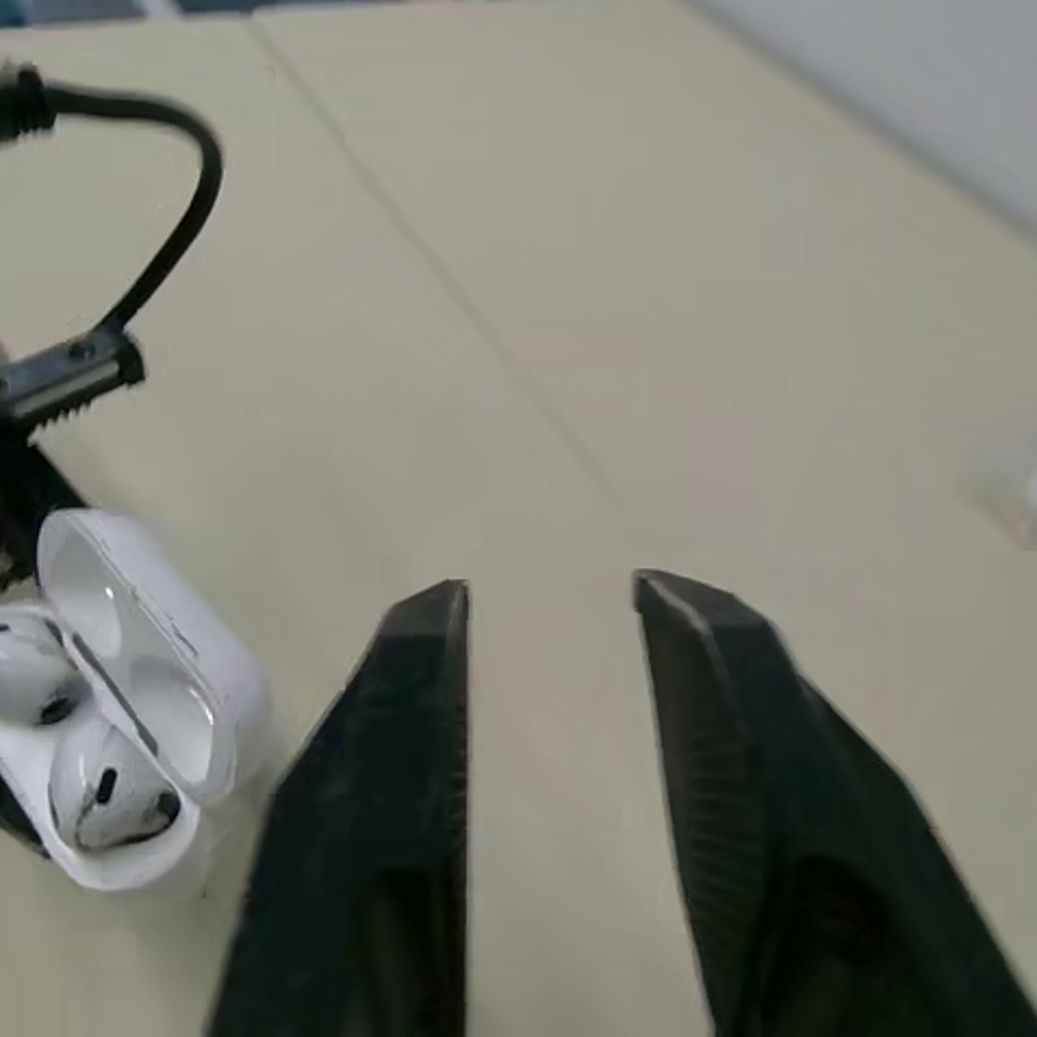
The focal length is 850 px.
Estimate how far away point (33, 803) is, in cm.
12.2
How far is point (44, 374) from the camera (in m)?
0.177
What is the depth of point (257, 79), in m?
0.542
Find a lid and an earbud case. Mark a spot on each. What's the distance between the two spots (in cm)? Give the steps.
Lid: at (105, 575), depth ≈ 12.9 cm
Earbud case: at (172, 677), depth ≈ 12.0 cm
Difference in the image plane ≈ 1.9 cm
Depth difference = 12.9 - 12.0 = 0.9 cm
Distance = √(difference in the image plane² + depth difference²) = √(1.9² + 0.9²) = 2.1 cm
